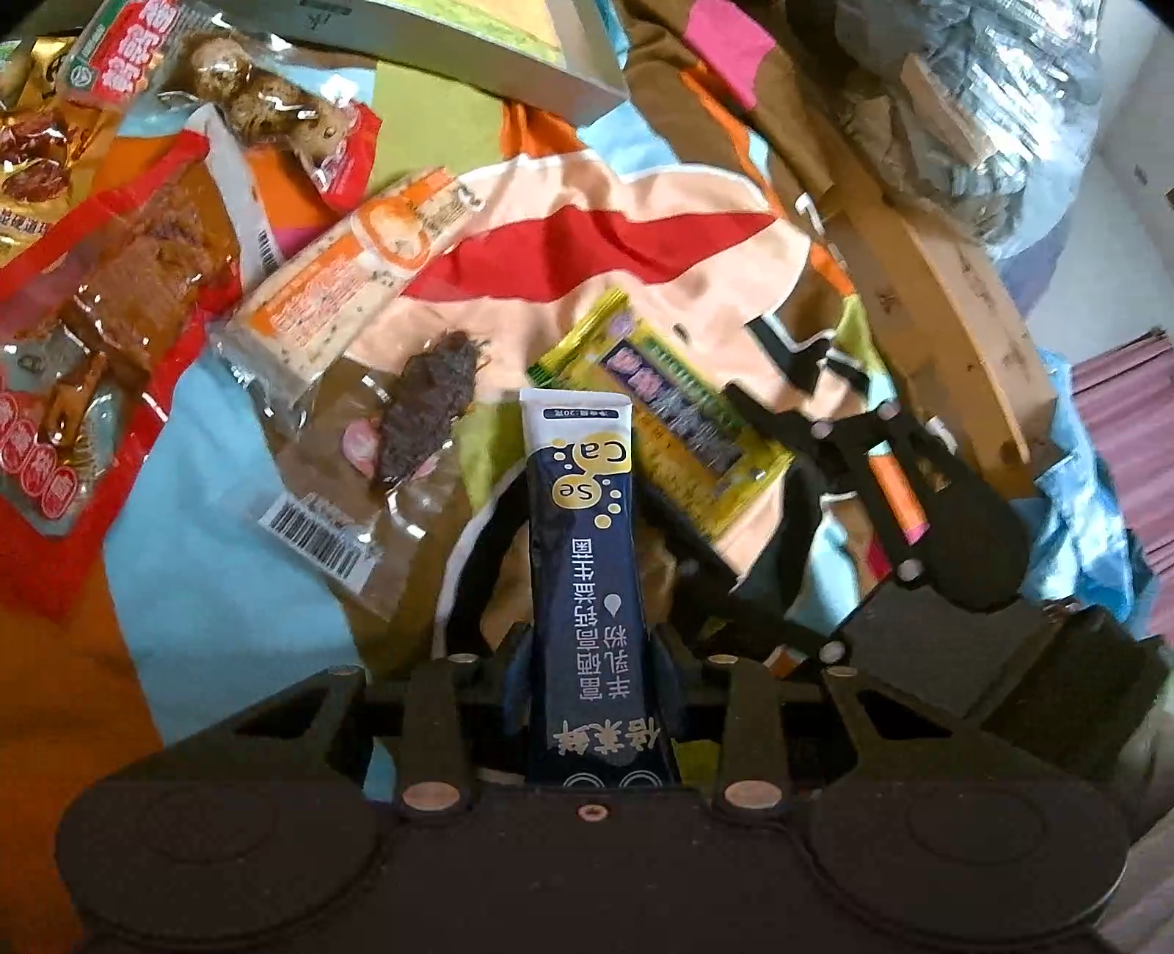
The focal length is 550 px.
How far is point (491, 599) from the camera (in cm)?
18.3
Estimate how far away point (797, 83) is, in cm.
38.8
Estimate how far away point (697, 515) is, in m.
0.214
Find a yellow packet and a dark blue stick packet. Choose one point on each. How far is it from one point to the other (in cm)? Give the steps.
Yellow packet: at (698, 452), depth ≈ 21.5 cm
Dark blue stick packet: at (596, 730), depth ≈ 13.0 cm
Gap across the image ≈ 8.8 cm
Depth gap = 21.5 - 13.0 = 8.5 cm
Total distance = sqrt(gap across the image^2 + depth gap^2) = sqrt(8.8^2 + 8.5^2) = 12.2 cm
